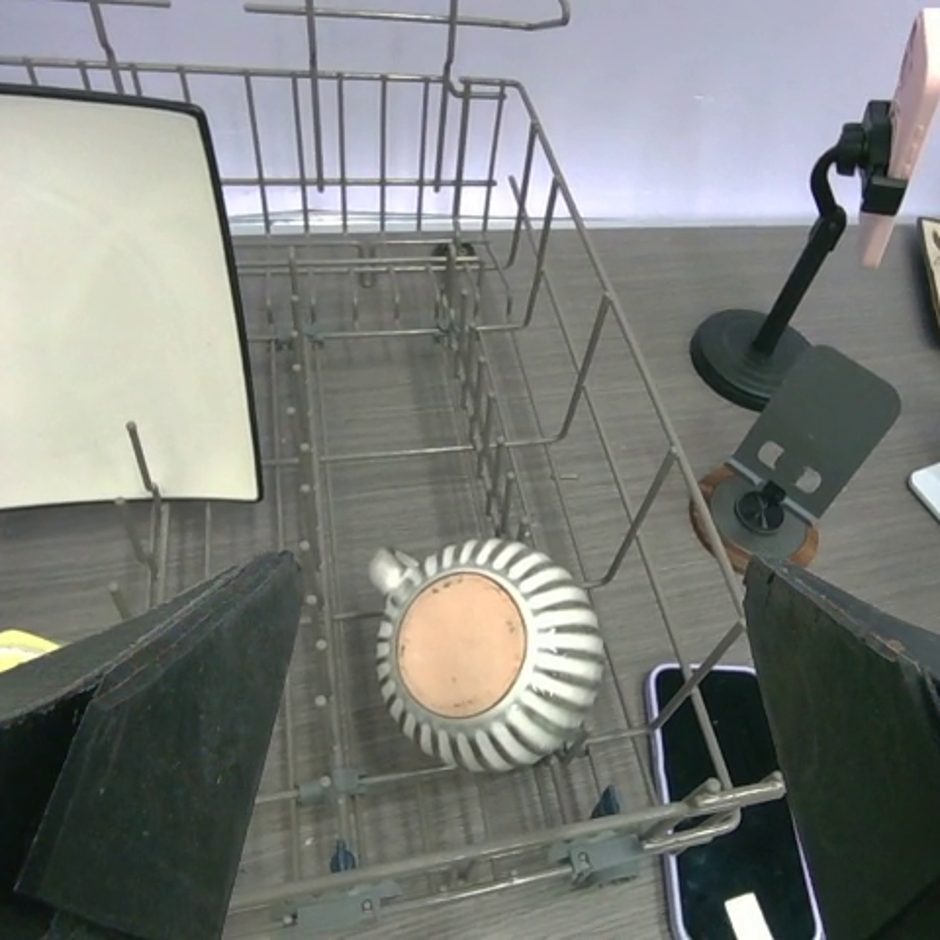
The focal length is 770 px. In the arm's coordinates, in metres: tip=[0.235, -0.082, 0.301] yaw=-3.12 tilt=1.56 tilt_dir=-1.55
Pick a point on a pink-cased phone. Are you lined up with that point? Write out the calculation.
Pink-cased phone: pixel (925, 63)
Where the gripper would land if it went straight down: (426, 882)
Gap right in the image ≈ 0.224 m
Gap up in the image ≈ 0.357 m
Image right, in the arm's axes = (cos(yaw), sin(yaw)) = (cos(-3.12), sin(-3.12)) = (-1.000, -0.022)
Image up, in the arm's axes = (-sin(yaw), cos(yaw)) = (0.022, -1.000)
Move = gap right × image right + gap up × image up = 0.224 × (-1.000, -0.022) + 0.357 × (0.022, -1.000) = (-0.216, -0.362) m
Goal = tip + move = (0.235, -0.082) + (-0.216, -0.362) = (0.019, -0.444) m
Length of the move = √((-0.216)² + (-0.362)²) = 0.422 m
Lined up (within 0.02 m)? 0.422 ≥ 0.02, so no
